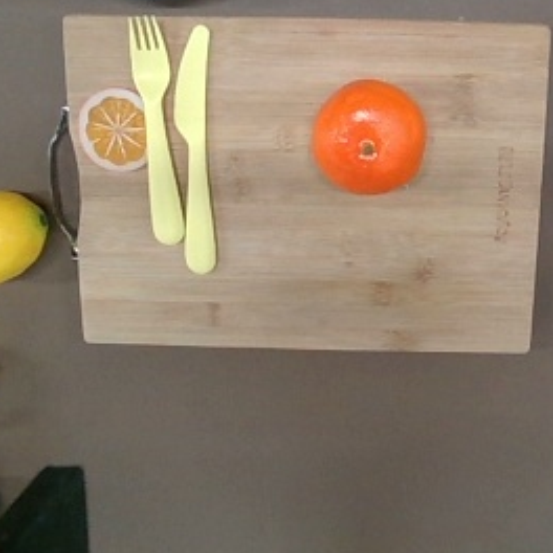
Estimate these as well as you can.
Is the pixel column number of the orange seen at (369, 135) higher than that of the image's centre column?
yes
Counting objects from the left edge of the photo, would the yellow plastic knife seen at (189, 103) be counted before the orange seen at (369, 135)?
yes
